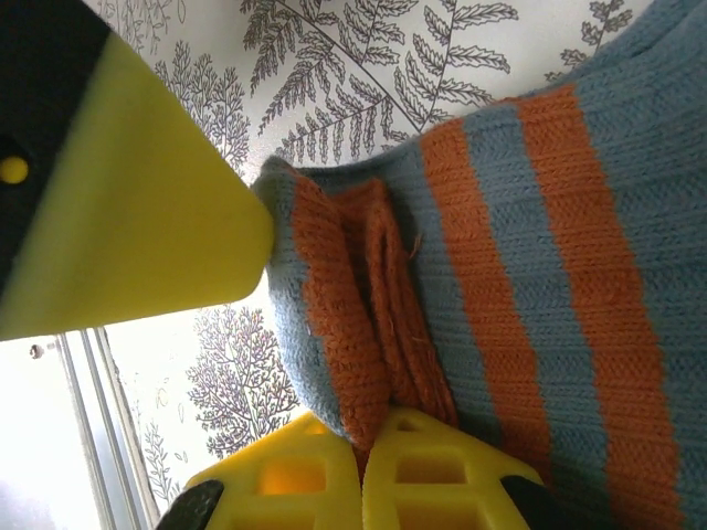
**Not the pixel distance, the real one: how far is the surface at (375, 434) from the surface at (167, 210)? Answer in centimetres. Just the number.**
5.1

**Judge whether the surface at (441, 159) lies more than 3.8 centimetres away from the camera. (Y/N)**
Y

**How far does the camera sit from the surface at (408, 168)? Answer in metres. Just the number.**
0.088

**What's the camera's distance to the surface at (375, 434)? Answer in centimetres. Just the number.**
7.6

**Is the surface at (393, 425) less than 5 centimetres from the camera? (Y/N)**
N

